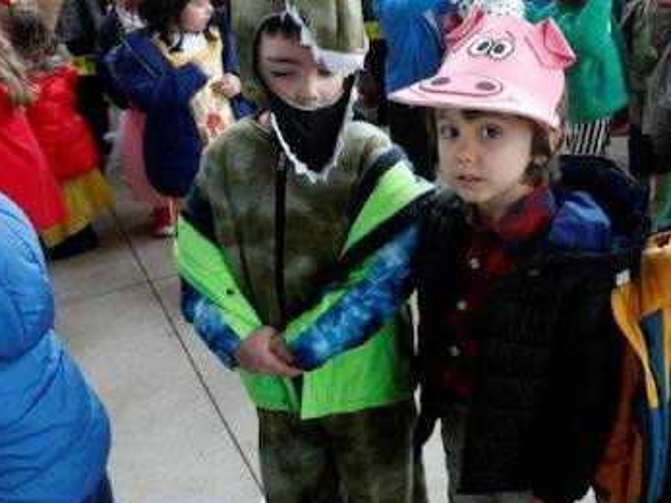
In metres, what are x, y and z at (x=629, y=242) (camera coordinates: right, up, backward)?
(0.64, 0.02, -1.63)

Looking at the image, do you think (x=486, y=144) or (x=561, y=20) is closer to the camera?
(x=486, y=144)

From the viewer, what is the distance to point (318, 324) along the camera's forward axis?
178 centimetres

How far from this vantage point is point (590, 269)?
61.3 inches

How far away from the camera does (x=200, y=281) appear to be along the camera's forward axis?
1.92m

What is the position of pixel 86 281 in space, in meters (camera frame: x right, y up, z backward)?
(-1.26, -0.15, -4.50)

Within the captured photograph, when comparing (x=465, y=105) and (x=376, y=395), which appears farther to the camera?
(x=376, y=395)

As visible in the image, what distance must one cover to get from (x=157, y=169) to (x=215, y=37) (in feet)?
2.49

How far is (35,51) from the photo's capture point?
4.52 meters

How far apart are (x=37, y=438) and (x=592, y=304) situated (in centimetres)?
114

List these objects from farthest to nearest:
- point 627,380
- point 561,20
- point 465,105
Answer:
point 561,20 → point 627,380 → point 465,105

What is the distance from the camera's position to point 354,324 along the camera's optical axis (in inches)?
69.8

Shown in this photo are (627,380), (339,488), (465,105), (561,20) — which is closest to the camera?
(465,105)

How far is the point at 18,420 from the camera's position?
1.67 metres

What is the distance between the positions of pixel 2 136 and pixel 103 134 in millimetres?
2126

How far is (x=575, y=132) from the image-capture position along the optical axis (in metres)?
4.08

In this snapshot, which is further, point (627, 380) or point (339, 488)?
point (339, 488)

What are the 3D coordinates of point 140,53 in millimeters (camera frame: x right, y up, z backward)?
(-892, 954, -3978)

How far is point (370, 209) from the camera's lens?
5.87ft

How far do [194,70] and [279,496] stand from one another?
245cm

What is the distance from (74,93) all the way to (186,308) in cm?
301

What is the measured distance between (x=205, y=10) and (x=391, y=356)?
2.70 meters

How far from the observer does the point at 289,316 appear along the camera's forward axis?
6.26 feet
